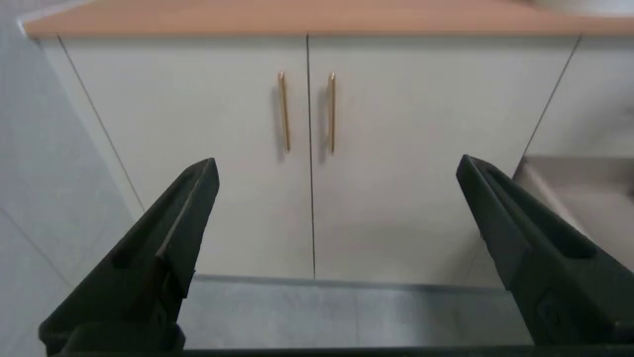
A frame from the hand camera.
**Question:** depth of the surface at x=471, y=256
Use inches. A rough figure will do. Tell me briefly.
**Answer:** In this image, the depth of the surface at x=471, y=256 is roughly 33 inches.

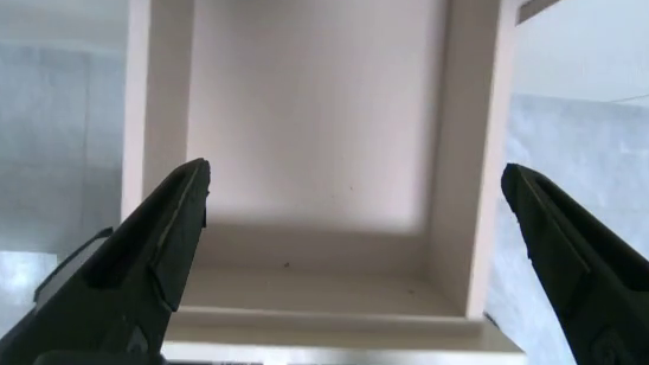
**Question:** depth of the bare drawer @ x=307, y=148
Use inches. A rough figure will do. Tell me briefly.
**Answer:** In this image, the depth of the bare drawer @ x=307, y=148 is roughly 20 inches.

